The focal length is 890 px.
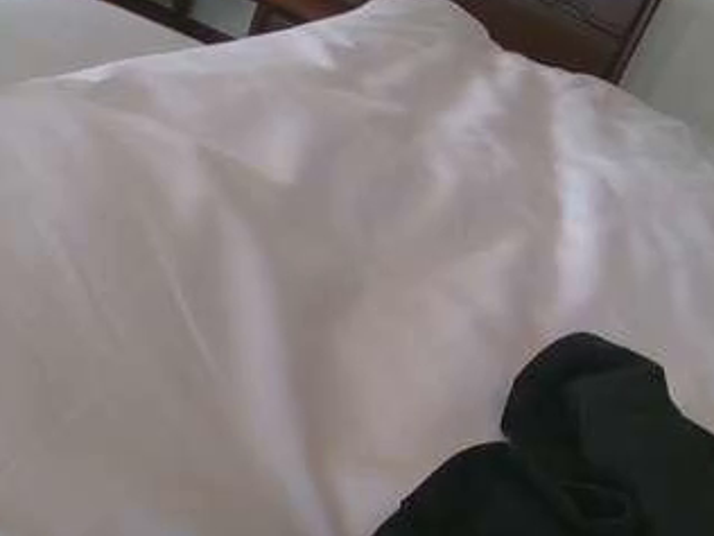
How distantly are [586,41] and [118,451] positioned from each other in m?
2.760

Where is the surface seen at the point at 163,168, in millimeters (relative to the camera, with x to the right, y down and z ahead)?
(-63, -32, 294)

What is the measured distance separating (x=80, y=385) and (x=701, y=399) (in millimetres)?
307

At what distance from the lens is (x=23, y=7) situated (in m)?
1.201

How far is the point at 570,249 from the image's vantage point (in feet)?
1.640

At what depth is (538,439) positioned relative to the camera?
0.888ft

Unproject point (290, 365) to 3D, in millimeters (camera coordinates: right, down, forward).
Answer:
(-18, 26, 239)

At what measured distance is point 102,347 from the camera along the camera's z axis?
0.192 meters

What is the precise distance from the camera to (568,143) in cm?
78.5

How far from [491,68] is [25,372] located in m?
0.924

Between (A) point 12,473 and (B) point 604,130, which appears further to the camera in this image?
(B) point 604,130

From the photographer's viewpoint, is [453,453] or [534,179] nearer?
[453,453]

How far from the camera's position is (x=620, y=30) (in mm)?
2718

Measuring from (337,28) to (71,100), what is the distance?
49.2 cm

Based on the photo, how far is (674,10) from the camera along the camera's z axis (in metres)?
3.103

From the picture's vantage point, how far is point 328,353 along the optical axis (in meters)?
0.259

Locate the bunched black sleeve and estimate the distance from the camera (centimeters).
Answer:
[588,444], 26.1 centimeters

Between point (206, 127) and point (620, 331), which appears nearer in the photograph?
point (206, 127)
